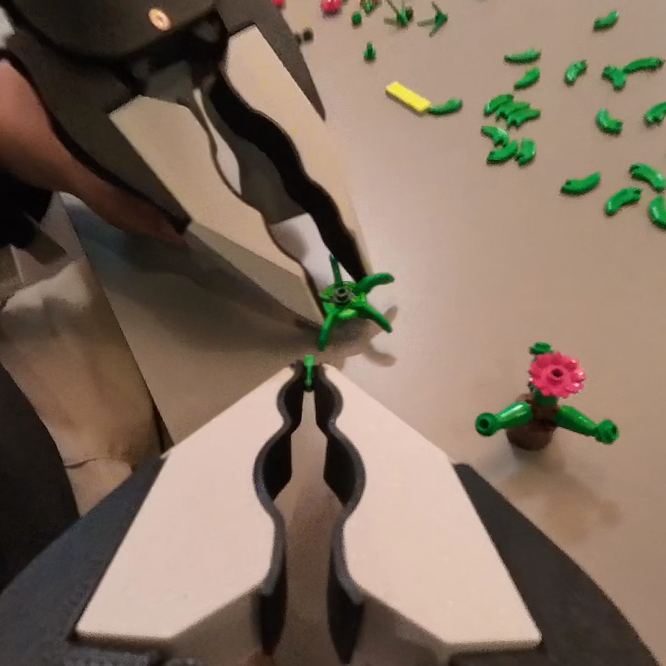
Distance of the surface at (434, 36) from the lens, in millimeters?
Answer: ~345mm
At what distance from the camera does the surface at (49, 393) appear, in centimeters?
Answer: ~25.4cm
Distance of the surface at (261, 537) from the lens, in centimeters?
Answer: ~7.3cm
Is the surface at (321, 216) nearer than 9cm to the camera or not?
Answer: no
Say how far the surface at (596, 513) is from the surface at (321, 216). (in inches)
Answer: ~5.7in
